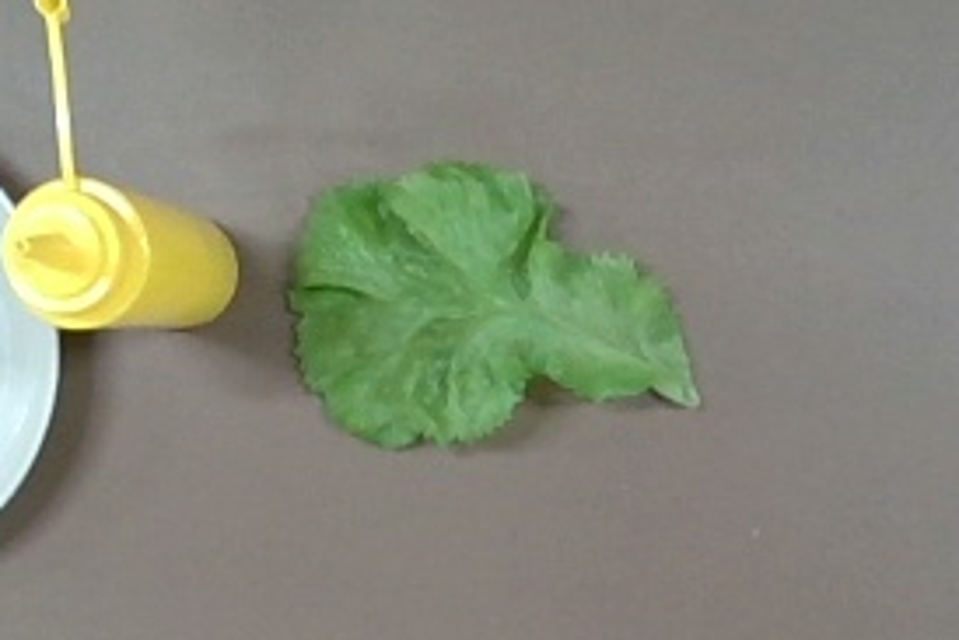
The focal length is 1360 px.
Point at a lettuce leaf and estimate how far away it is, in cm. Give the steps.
Position in the image: (439, 295)
Edge pixels: (299, 329), (641, 271)
Apparent size = √((641 − 299)² + (329 − 271)²) = 347 px
Physical size ≈ 14.1 cm
Depth = focal length × physical size / apparent size = 1360 × 14.1 / 347 = 55.3 cm
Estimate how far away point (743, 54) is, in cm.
54.3
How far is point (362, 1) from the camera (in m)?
0.55
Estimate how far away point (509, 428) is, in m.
0.57
